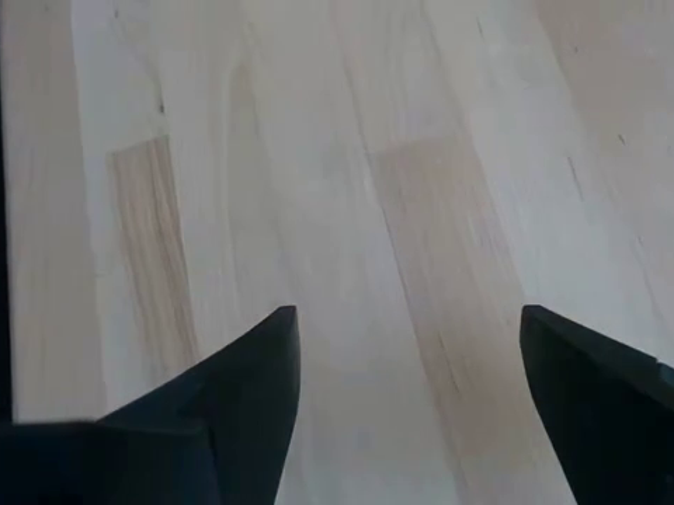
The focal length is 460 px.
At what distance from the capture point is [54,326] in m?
0.221

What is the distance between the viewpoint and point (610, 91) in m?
0.185

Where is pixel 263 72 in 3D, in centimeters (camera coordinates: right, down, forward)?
(-3.5, -8.8, 22.5)

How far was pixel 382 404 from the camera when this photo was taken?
17.9cm

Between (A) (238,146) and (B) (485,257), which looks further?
(A) (238,146)

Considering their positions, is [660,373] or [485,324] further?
[485,324]

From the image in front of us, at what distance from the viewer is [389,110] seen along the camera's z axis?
0.206 m

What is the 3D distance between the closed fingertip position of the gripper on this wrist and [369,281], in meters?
0.084

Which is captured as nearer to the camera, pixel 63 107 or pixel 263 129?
pixel 263 129

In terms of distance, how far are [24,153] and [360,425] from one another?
219mm

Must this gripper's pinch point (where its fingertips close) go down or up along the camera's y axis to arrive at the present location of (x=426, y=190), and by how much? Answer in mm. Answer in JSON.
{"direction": "up", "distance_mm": 45}

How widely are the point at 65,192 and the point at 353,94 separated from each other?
151 mm

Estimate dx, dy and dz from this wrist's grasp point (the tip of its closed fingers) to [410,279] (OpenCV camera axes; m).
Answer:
(0.011, -0.007, 0.079)

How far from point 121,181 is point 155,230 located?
33 mm

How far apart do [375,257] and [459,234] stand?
1.43 inches

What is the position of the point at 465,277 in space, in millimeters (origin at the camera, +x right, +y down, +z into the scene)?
(52, 10, 182)

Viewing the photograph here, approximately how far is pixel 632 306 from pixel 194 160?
0.200 metres

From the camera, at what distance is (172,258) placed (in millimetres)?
214

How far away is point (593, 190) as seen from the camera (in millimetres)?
178

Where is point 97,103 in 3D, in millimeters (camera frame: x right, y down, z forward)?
(-123, -77, 245)

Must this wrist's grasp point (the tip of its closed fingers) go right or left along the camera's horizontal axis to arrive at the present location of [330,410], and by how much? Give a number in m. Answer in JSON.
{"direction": "left", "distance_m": 0.022}

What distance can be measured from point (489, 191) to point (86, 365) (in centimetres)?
19.3

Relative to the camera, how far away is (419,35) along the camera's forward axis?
211 millimetres

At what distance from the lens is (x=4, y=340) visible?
0.225m

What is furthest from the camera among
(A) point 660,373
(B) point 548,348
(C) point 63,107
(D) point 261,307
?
(C) point 63,107

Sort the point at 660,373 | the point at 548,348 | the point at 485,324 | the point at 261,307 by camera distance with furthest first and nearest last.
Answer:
the point at 261,307, the point at 485,324, the point at 548,348, the point at 660,373

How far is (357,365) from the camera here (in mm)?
185
